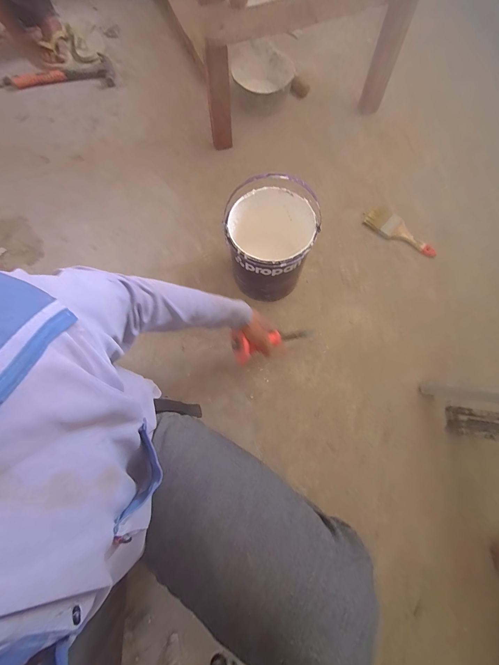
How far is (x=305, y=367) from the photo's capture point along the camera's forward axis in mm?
660

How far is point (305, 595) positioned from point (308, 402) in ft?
1.400

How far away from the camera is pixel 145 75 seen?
0.961 metres

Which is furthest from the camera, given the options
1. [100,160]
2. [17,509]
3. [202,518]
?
[100,160]

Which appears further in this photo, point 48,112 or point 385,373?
point 48,112

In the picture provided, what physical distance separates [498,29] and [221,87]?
2.460 ft

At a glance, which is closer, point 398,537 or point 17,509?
point 17,509

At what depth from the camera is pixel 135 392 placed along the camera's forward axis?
1.213ft

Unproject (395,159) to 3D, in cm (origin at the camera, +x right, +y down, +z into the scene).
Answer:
(43.3, -51.4, 82.7)

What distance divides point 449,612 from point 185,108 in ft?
4.691

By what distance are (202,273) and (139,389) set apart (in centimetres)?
42.4

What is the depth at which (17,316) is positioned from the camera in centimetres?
13.8

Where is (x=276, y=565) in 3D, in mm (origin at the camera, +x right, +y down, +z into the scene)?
(23, 198, 236)

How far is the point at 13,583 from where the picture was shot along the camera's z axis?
0.134 m

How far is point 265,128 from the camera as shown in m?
0.847

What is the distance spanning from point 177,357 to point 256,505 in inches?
17.39

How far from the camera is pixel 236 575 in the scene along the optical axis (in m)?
0.239

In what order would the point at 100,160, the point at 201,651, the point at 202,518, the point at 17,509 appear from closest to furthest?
the point at 17,509, the point at 202,518, the point at 201,651, the point at 100,160

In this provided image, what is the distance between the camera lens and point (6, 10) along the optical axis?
0.832m

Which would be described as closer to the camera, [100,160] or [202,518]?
[202,518]

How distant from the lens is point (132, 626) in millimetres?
513

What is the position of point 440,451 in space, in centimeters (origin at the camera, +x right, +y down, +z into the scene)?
(41.7, 25.9, 60.7)

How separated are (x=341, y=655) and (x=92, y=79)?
1.395 metres
